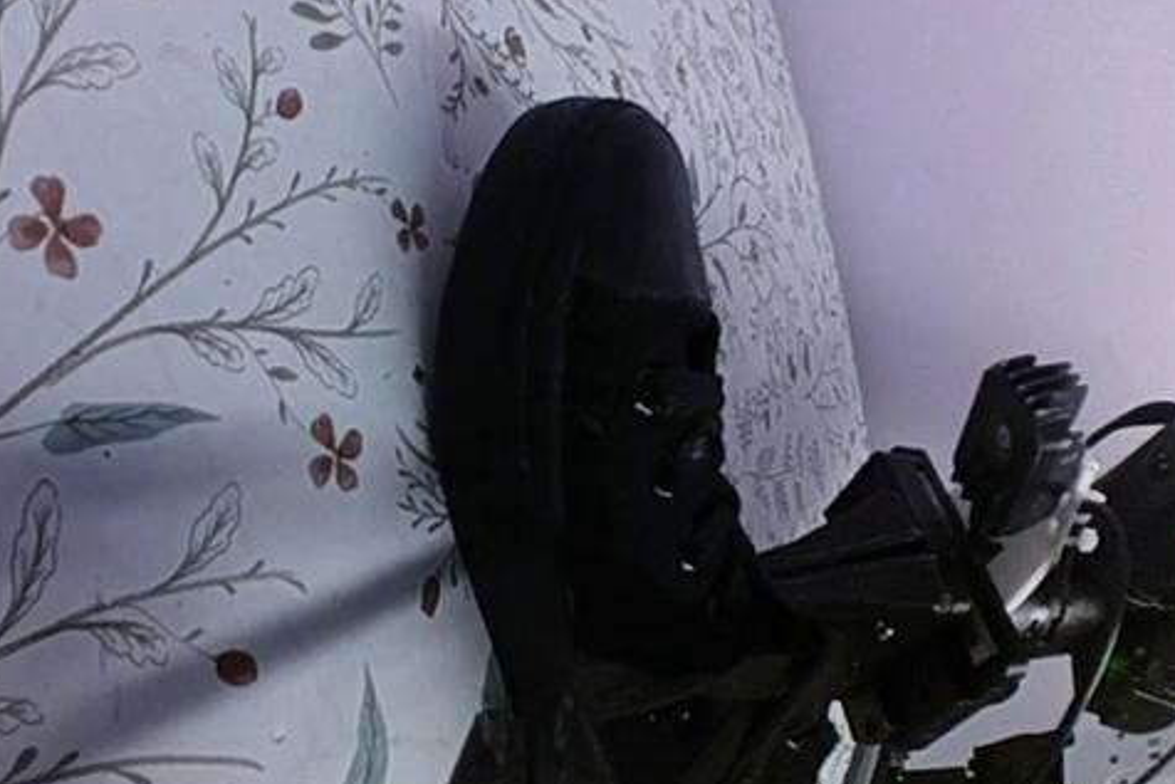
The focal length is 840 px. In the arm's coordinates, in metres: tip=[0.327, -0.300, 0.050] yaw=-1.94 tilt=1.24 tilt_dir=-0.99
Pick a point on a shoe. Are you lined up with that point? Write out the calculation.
Shoe: pixel (659, 666)
Going straight down, the gripper lands at: (265, 717)
Error right in the picture: about 0.075 m
Error up in the picture: about 0.010 m
Picture right, in the arm's axes = (cos(yaw), sin(yaw)) = (cos(-1.94), sin(-1.94)) = (-0.361, -0.933)
Picture up, in the arm's axes = (-sin(yaw), cos(yaw)) = (0.933, -0.361)
Move = error right * picture right + error up * picture up = 0.075 * (-0.361, -0.933) + 0.010 * (0.933, -0.361) = (-0.018, -0.074) m
New position = tip + move = (0.327, -0.300) + (-0.018, -0.074) = (0.309, -0.374) m
Length of the move = sqrt((-0.018)^2 + (-0.074)^2) = 0.076 m
Lined up (within 0.02 m)? 0.076 >= 0.02, so no
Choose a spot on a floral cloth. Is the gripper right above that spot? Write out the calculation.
Floral cloth: pixel (152, 35)
Going straight down, the gripper lands at: (265, 717)
Error right in the picture: about -0.044 m
Error up in the picture: about 0.100 m
Picture right, in the arm's axes = (cos(yaw), sin(yaw)) = (cos(-1.94), sin(-1.94)) = (-0.361, -0.933)
Picture up, in the arm's axes = (-sin(yaw), cos(yaw)) = (0.933, -0.361)
Move = error right * picture right + error up * picture up = -0.044 * (-0.361, -0.933) + 0.100 * (0.933, -0.361) = (0.109, 0.005) m
New position = tip + move = (0.327, -0.300) + (0.109, 0.005) = (0.436, -0.295) m
Length of the move = sqrt(0.109^2 + 0.005^2) = 0.109 m
Lined up (within 0.02 m)? 0.109 >= 0.02, so no
